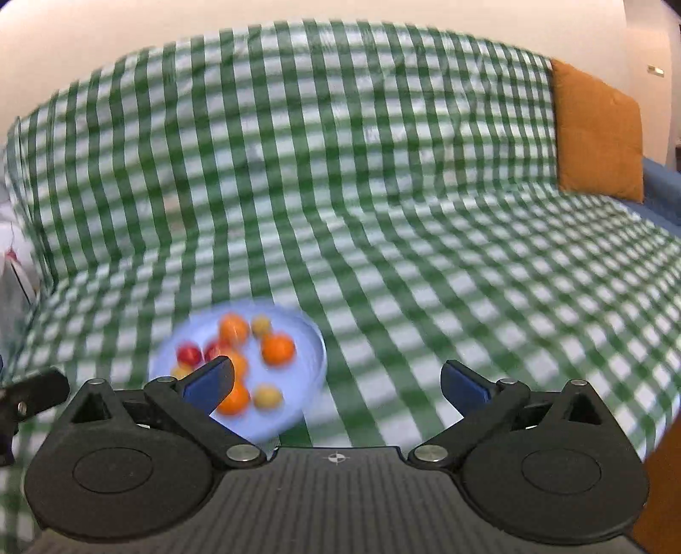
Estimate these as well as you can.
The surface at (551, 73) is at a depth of 64.8 centimetres.
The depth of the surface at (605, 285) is 40.8 centimetres.
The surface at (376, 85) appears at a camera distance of 57.3 centimetres.
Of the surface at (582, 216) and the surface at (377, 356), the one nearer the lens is the surface at (377, 356).
